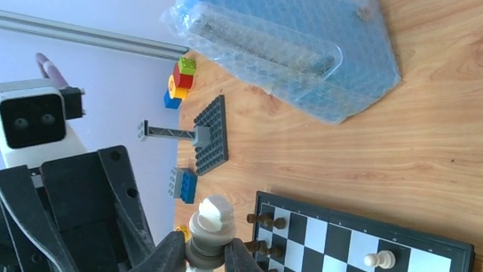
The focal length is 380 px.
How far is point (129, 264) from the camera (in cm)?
27.6
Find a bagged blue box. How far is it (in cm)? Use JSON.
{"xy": [296, 36], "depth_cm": 33.3}
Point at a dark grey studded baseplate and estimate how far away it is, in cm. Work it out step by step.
Location: (209, 154)
Edges: (210, 103), (212, 169)
Span in the image = √((212 − 210)² + (169 − 103)²) = 66 px
True span ≈ 13.2 cm
Distance = focal length × true span / span in the image = 380 × 13.2 / 66 = 76.0 cm
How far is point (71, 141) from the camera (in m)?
0.289
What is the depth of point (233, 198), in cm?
68.0
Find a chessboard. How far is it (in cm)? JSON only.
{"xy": [320, 241], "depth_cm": 43.4}
